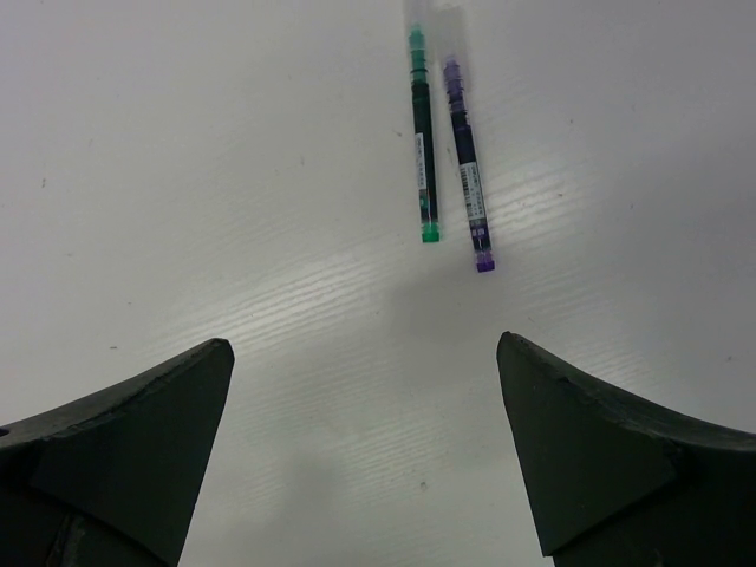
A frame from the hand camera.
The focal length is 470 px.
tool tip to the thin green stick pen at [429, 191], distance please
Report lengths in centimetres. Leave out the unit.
13.0
